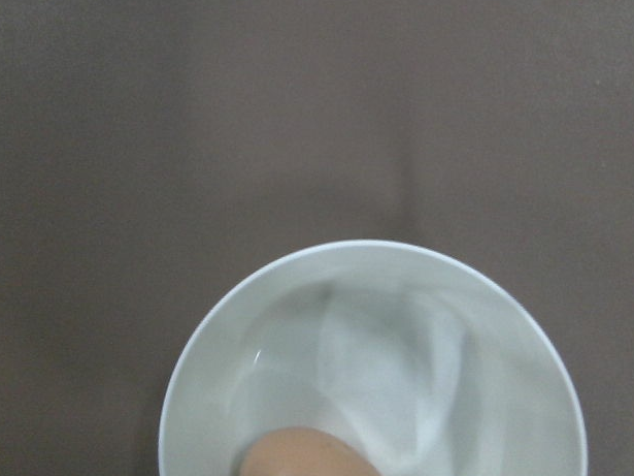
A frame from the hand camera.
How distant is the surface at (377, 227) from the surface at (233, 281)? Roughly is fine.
6 cm.
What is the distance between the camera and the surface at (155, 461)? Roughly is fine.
18 cm.
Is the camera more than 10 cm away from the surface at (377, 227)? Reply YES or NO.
YES.
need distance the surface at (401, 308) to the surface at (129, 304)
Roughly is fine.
10 cm.
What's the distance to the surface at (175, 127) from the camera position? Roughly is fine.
19 cm.
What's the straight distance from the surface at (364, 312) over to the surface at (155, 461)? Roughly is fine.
10 cm.
